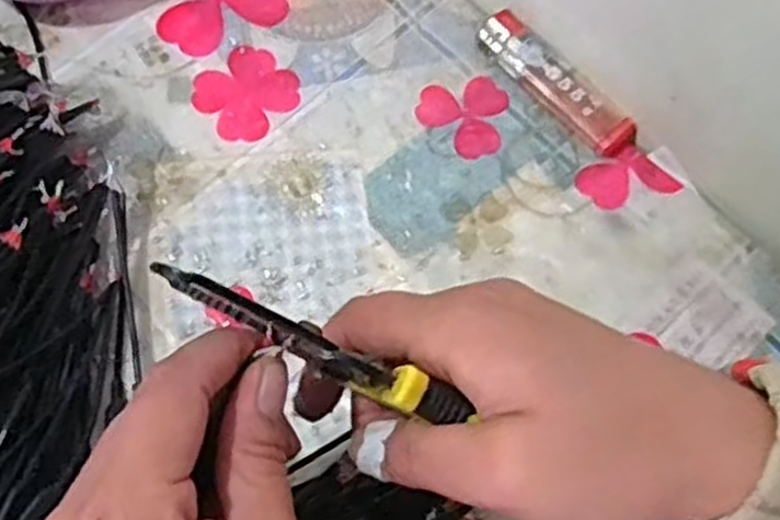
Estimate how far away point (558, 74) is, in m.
0.401
